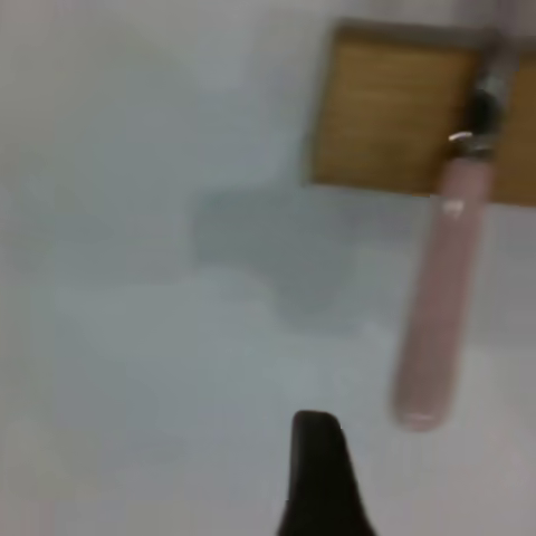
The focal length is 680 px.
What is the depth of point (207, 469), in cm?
25.4
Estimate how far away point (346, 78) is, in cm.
17.2
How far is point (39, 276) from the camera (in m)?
0.24
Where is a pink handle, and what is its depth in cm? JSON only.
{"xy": [429, 357], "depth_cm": 16.6}
